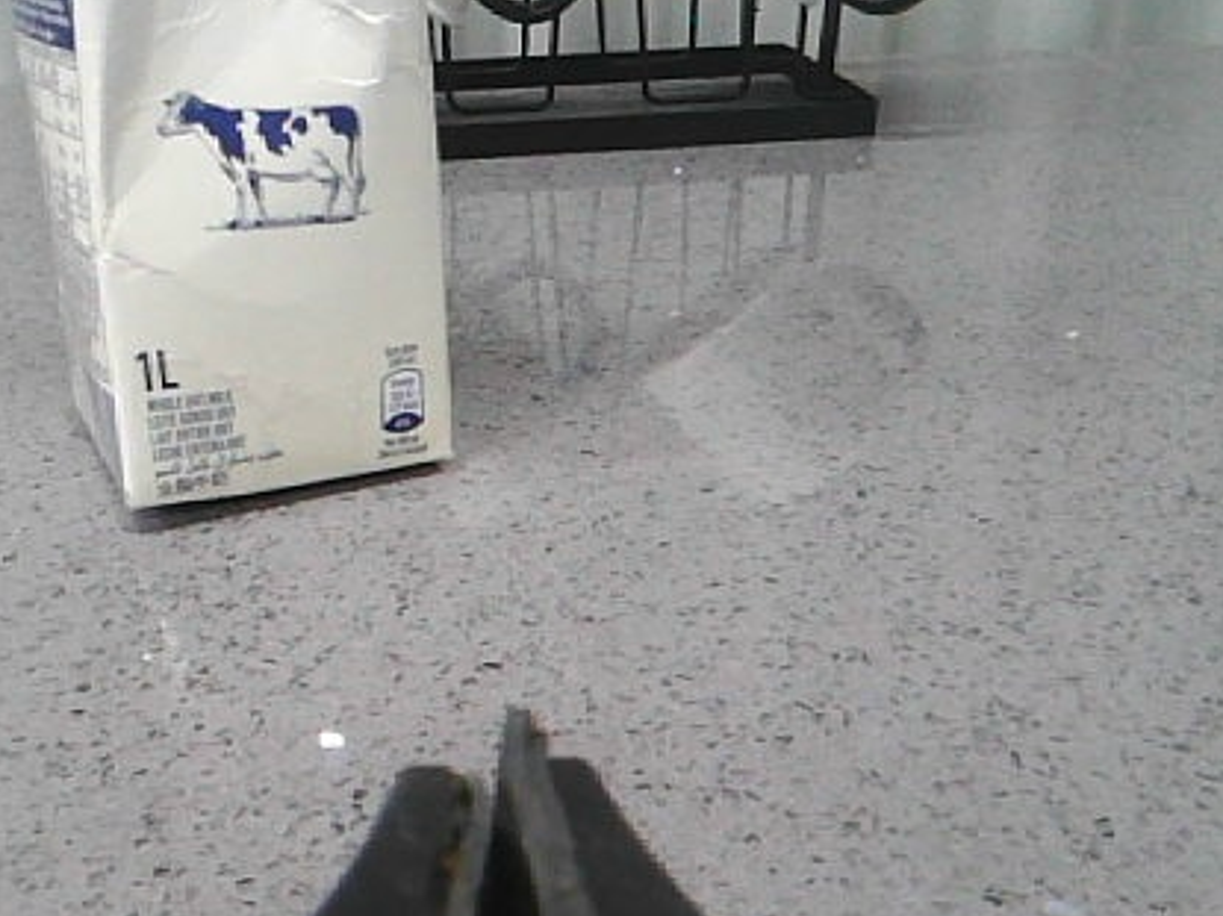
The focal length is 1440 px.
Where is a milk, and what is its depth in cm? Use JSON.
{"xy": [231, 201], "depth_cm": 28.4}
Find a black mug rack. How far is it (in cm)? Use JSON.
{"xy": [661, 89], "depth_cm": 67.4}
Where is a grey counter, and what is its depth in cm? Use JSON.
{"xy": [1015, 622], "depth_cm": 26.9}
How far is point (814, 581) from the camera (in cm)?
28.4
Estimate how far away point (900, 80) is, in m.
0.690
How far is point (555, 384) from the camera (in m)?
0.376
